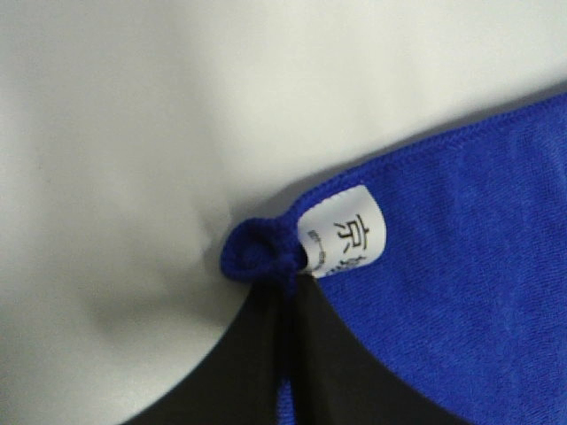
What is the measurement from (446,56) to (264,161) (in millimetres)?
68

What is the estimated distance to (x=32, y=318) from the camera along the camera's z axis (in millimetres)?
103

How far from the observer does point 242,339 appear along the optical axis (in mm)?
84

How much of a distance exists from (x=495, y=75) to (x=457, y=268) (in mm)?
65

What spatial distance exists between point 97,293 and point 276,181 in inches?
2.12

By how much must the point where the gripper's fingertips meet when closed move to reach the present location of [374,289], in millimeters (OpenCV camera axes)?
(28, -2, 14)

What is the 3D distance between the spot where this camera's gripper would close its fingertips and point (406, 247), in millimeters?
45

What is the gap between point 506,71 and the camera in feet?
0.48

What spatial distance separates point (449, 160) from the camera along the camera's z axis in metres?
0.14

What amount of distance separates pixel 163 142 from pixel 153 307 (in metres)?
0.04

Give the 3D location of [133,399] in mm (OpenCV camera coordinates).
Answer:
(-39, 54, 115)

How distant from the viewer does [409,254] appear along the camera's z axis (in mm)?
138

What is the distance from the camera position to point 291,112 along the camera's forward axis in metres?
0.12

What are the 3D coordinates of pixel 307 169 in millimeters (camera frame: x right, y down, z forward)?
(7, -7, 125)

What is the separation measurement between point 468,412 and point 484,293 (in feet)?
0.14

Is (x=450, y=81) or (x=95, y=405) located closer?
(x=95, y=405)

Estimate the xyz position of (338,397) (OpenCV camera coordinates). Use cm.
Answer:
(0.8, 3.0, 6.5)

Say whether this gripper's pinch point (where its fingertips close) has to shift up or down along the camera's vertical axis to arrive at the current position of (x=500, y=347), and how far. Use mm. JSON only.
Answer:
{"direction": "down", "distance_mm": 23}

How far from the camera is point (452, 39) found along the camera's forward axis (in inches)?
5.42

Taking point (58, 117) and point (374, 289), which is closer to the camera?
point (58, 117)

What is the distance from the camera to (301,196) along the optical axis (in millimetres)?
122

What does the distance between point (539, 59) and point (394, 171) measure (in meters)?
0.07

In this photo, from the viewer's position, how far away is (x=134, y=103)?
0.346 ft

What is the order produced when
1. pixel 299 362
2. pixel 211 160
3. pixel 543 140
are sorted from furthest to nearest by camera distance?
pixel 543 140 > pixel 211 160 > pixel 299 362

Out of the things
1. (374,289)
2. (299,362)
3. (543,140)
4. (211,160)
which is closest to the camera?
(299,362)

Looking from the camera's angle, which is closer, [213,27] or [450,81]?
[213,27]

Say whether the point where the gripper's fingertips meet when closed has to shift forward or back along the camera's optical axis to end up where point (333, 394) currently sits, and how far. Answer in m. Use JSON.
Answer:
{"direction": "back", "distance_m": 0.055}
